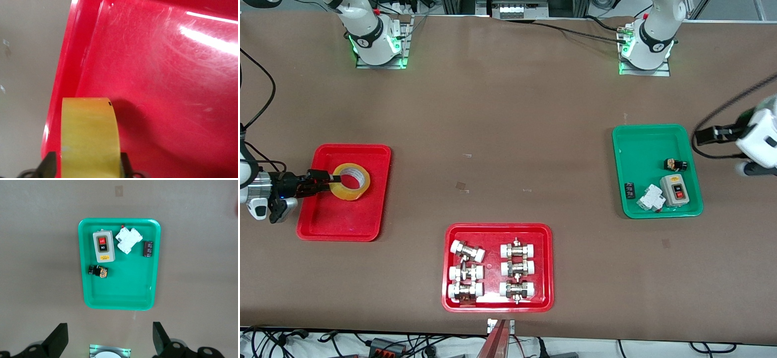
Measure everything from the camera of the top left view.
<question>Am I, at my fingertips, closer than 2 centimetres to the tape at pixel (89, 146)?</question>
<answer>nope</answer>
